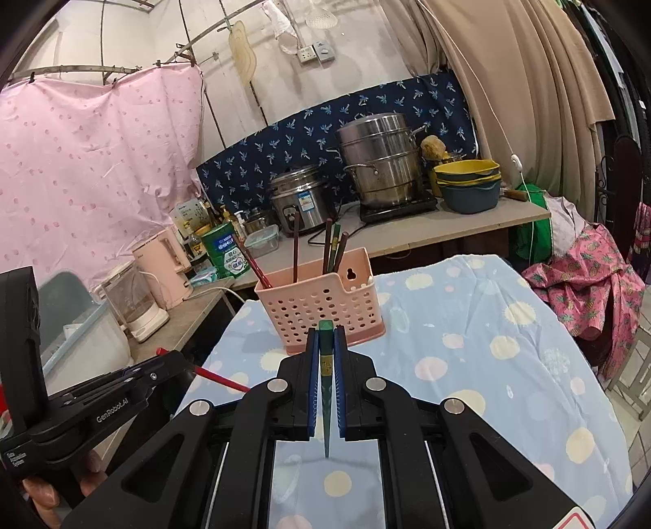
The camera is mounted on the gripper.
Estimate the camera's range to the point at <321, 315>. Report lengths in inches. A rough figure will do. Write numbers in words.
sixteen inches
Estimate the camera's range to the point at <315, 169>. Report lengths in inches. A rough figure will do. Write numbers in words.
thirty-eight inches
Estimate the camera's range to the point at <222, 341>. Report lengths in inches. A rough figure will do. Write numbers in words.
twenty-one inches
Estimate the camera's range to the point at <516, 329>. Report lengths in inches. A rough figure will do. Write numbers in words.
twelve inches
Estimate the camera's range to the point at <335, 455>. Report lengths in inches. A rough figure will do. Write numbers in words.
ten inches
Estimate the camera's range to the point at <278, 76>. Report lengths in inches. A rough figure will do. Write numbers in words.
forty inches
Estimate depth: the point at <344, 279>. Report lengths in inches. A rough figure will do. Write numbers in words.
seventeen inches
